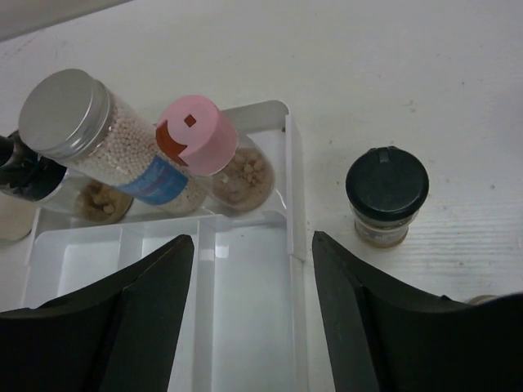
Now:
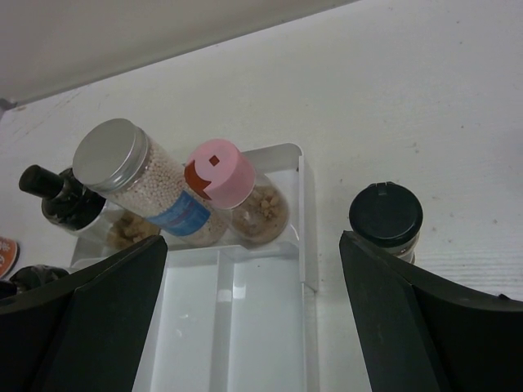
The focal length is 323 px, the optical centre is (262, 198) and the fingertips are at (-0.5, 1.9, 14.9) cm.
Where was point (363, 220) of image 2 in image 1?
[362, 190]
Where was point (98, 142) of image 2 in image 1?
[48, 98]
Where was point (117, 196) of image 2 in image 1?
[77, 163]
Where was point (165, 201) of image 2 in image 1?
[135, 167]
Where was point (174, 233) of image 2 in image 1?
[148, 201]
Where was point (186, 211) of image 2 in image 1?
[160, 178]
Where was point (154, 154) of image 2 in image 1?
[119, 113]
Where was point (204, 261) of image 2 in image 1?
[183, 231]
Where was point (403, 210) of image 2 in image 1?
[407, 180]
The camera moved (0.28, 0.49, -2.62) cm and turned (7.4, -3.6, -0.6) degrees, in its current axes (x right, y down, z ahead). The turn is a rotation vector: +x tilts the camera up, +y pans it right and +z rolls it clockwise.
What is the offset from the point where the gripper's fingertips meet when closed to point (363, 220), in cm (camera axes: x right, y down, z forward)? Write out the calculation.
Same point in image 1: (362, 190)
Lens distortion: small
With the camera's turn undone = (362, 190) rotated by (-7.4, 3.6, 0.6) degrees = (385, 233)
Parallax in x = 385 - 363 = 22 px
Pixels from centre = 385 - 262 = 123 px
Depth = (focal length × move right - pixels from centre × move ahead) / parallax = (323 × 0.28 - 123 × (-2.62)) / 22 = (90.44 - (-322.26)) / 22 = 412.7 / 22 = 18.8 cm
Right of the camera = (x - centre x) × depth / focal length = (363 - 262) × 18.8 / 323 = 5.9 cm
Down from the camera = (y - centre y) × depth / focal length = (220 - 198) × 18.8 / 323 = 1.3 cm
Offset = (right, down, depth) - fingertips = (5.9, 1.3, 18.8) - (-0.5, 1.9, 14.9) = (6.4, -0.6, 3.9) cm
Between the fingers? no
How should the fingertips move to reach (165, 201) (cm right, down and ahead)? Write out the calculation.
Same point in image 1: (135, 167)
Lens distortion: small
With the camera's turn undone = (135, 167) rotated by (-7.4, 3.6, 0.6) degrees = (158, 208)
Parallax in x = 158 - 165 = -7 px, too small to triangulate
Estimated depth ≈ 26.0 cm
Right of the camera = (x - centre x) × depth / focal length = (165 - 262) × 26.0 / 323 = -7.8 cm
Down from the camera = (y - centre y) × depth / focal length = (201 - 198) × 26.0 / 323 = 0.2 cm
Offset = (right, down, depth) - fingertips = (-7.8, 0.2, 26.0) - (-0.5, 1.9, 14.9) = (-7.3, -1.7, 11.1) cm
Between the fingers? no
